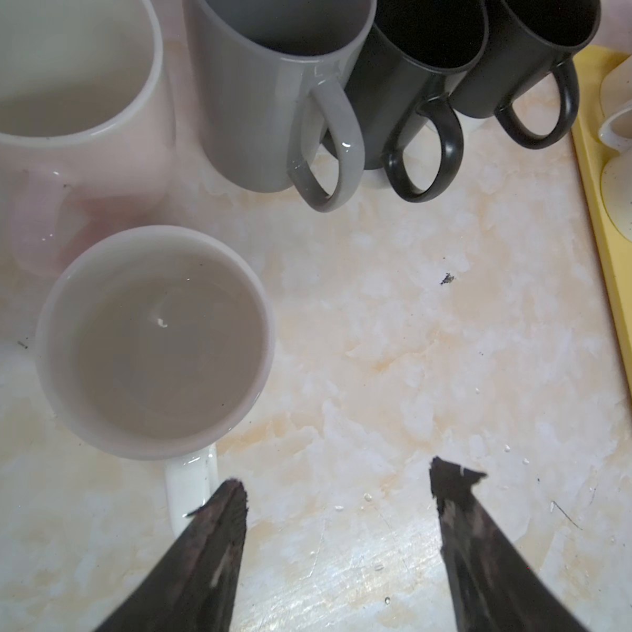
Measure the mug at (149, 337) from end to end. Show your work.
Real size ≈ 8.0 cm
Endpoints: (73, 261), (236, 424)
Apparent size = √((236 − 73)² + (424 − 261)²) = 231 px
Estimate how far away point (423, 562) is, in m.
0.234
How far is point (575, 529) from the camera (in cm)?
27.2
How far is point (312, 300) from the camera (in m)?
0.240
